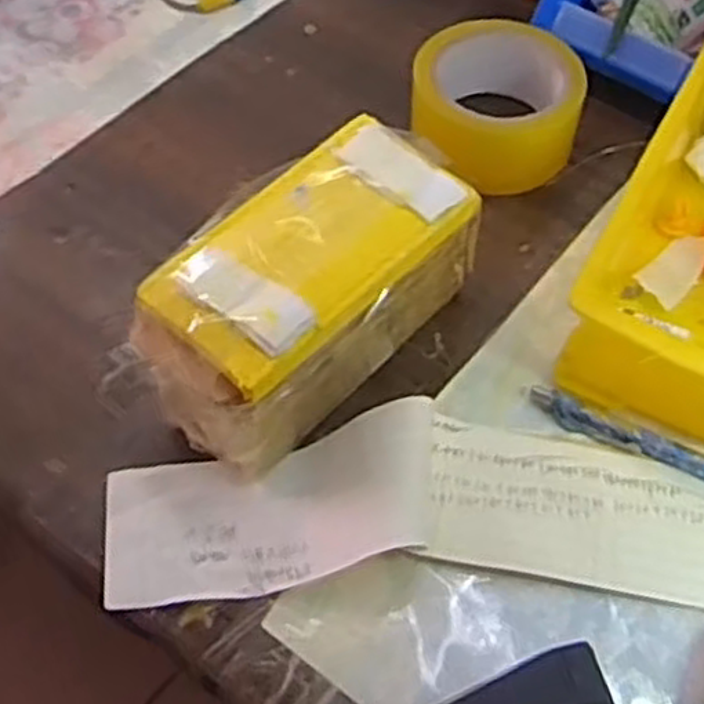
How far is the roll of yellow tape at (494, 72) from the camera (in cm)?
58.5
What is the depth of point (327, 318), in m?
0.43
